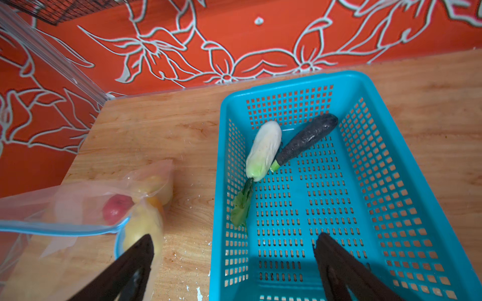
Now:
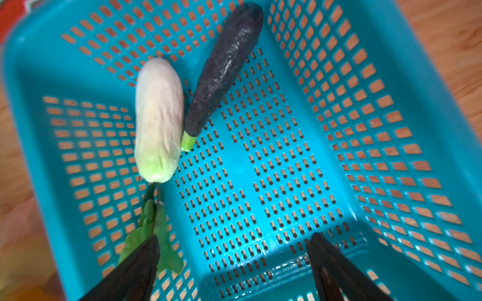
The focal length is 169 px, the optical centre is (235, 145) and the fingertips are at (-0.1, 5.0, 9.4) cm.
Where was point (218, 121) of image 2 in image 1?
[294, 164]
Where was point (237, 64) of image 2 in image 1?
[316, 138]
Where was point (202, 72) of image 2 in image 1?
[296, 135]
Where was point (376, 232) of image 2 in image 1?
[392, 276]
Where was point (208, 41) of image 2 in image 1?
[302, 123]
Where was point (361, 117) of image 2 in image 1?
[388, 192]
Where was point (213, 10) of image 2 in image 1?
[312, 111]
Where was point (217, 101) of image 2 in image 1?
[297, 153]
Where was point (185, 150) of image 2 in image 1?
[271, 170]
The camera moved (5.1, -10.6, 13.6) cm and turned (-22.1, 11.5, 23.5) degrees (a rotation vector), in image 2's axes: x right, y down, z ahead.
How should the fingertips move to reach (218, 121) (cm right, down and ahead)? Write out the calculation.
In image 1: (294, 164)
Lens distortion: small, but non-square pixels can throw off triangulation
Estimated depth ~ 21.3 cm
Right of the camera ~ -2.1 cm
Down from the camera ~ -2.8 cm
From the fingertips = (right, down, depth) - fingertips = (-2.1, -2.8, 21.3) - (-0.1, 5.0, 9.4) = (-2.0, -7.8, 11.9) cm
If I closed now, would that point be between the fingertips? no
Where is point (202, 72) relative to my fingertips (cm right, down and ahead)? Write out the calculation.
In image 1: (296, 135)
Lens distortion: small
Corrected for the turn = (296, 135) rotated by (22.1, -11.5, -23.5) degrees = (242, 49)
Disparity in x = 242 - 202 = 40 px
Pixels from centre = 242 - 235 = 7 px
Depth = (focal length * move right - pixels from centre * move ahead) / disparity = (169 * 5.1 - 7 * 13.6) / 40 = (861.9 - 95.2) / 40 = 766.7 / 40 = 19.2 cm
Right of the camera ~ -3.7 cm
Down from the camera ~ -7.7 cm
From the fingertips = (right, down, depth) - fingertips = (-3.7, -7.7, 19.2) - (-0.1, 5.0, 9.4) = (-3.6, -12.7, 9.8) cm
If I closed now, would that point be between the fingertips? no
